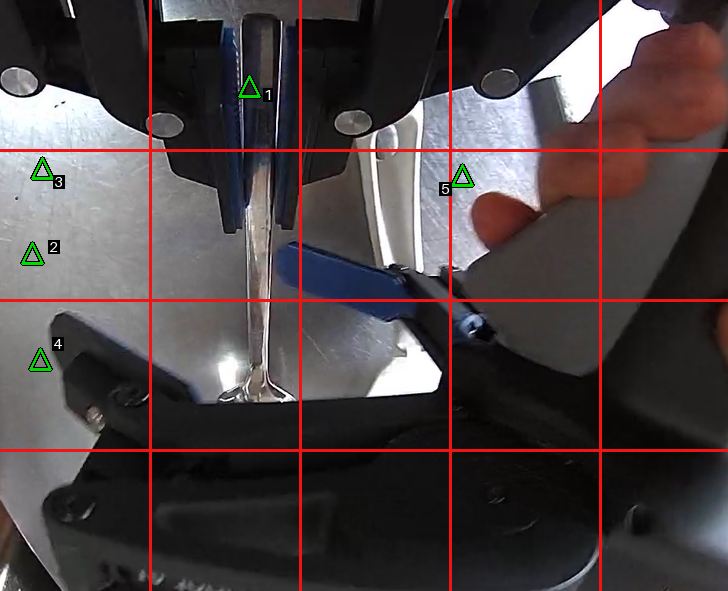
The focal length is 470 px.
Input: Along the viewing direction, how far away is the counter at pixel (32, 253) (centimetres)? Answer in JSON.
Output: {"estimate_cm": 16.1}
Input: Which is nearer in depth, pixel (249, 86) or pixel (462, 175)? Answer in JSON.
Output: {"estimate": "pixel (249, 86)"}
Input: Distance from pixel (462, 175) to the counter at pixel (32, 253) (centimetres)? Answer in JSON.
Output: {"estimate_cm": 18.8}
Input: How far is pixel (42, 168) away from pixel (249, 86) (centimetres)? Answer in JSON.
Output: {"estimate_cm": 12.4}
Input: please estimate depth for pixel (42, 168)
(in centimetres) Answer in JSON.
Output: {"estimate_cm": 15.3}
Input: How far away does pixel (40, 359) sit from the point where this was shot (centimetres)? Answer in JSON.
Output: {"estimate_cm": 17.3}
